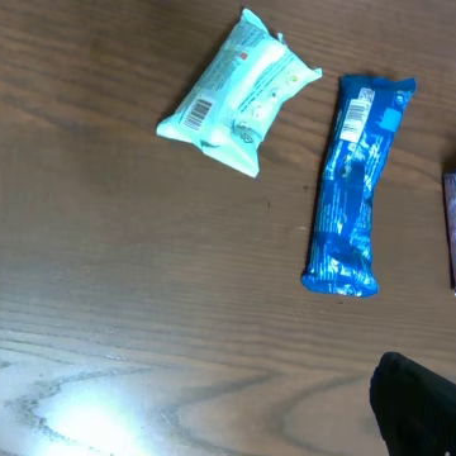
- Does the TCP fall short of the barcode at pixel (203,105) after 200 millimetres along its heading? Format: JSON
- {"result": true}
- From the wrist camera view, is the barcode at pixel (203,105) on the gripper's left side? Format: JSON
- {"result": false}
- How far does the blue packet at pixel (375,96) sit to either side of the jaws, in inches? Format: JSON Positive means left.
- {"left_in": -6.6}
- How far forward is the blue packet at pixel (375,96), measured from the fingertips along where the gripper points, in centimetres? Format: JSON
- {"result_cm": 28.6}
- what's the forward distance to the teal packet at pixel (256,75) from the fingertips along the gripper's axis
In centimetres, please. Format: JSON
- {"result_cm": 26.6}
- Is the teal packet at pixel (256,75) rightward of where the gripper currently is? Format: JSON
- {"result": true}
